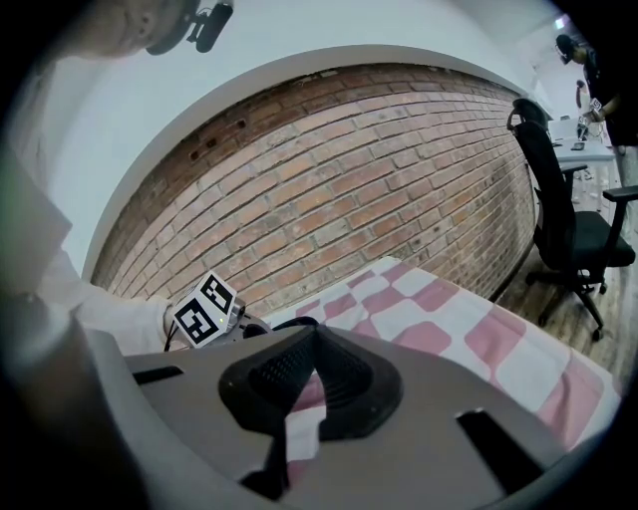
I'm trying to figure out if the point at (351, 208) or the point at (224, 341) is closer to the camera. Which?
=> the point at (224, 341)
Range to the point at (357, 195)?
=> about 0.448 m
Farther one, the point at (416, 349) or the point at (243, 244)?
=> the point at (243, 244)
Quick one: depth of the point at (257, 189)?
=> about 0.422 m
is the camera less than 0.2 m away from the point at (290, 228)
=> no
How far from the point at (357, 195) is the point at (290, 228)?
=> about 0.232 m
